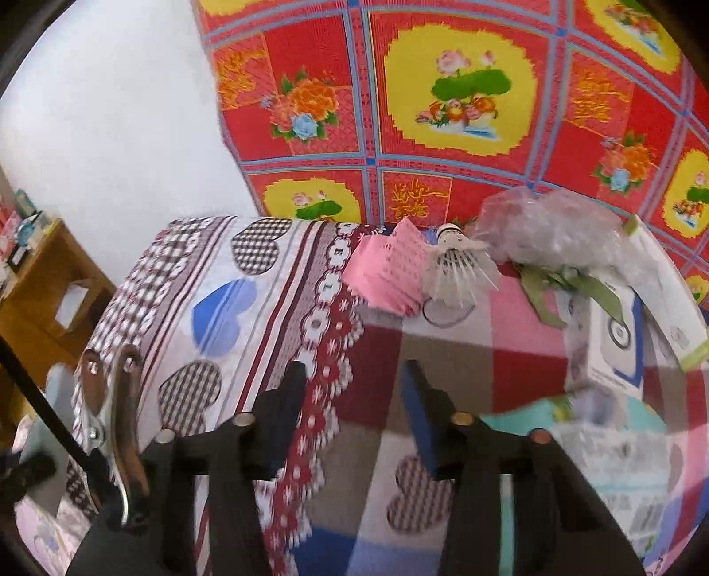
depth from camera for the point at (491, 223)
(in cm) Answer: 19.5 centimeters
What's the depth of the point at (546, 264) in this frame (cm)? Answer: 19.6 centimeters
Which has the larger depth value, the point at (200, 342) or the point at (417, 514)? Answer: the point at (200, 342)
